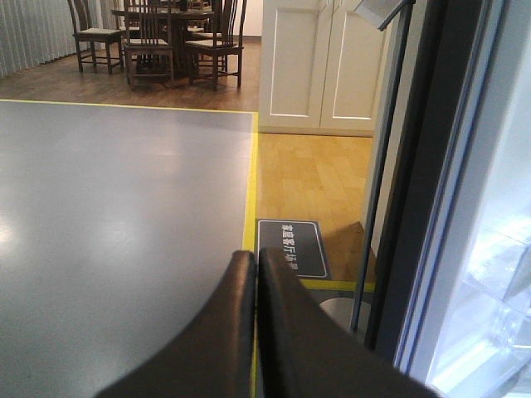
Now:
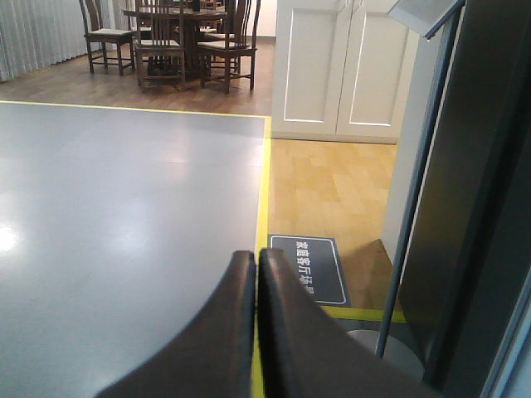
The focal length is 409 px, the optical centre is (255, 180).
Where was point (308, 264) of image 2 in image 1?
[292, 244]
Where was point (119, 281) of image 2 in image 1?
[117, 261]
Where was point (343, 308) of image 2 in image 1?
[324, 281]
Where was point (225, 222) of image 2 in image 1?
[215, 209]
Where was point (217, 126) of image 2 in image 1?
[206, 122]
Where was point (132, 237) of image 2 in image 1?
[127, 223]
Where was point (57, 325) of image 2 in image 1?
[61, 300]
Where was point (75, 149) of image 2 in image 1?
[68, 144]
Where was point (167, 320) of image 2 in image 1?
[163, 294]
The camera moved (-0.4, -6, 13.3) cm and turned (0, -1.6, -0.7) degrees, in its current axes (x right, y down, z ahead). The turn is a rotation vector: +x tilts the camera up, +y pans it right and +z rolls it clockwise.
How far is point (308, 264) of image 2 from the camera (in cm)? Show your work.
Match in image 1: (292, 244)
Lens distortion: small
With the camera's turn undone = (292, 244) rotated by (0, 1.6, 0.7) degrees = (303, 245)
Parallax in y = 245 − 264 = -19 px
Pixels from centre = 245 − 180 = 65 px
Depth = (focal length × move down − pixels from centre × move ahead) ÷ parallax = (409 × (-6) − 65 × 13.3) ÷ (-19) = (-2454 − 864.5) ÷ (-19) = -3318.5 ÷ (-19) = 174.7 cm
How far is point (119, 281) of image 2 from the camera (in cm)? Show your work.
Match in image 1: (117, 261)
Lens distortion: small
With the camera's turn undone = (117, 261) rotated by (0, 1.6, 0.7) degrees = (129, 259)
Parallax in y = 259 − 281 = -22 px
Pixels from centre = 259 − 180 = 79 px
Depth = (focal length × move down − pixels from centre × move ahead) ÷ parallax = (409 × (-6) − 79 × 13.3) ÷ (-22) = (-2454 − 1050.7) ÷ (-22) = -3504.7 ÷ (-22) = 159.3 cm
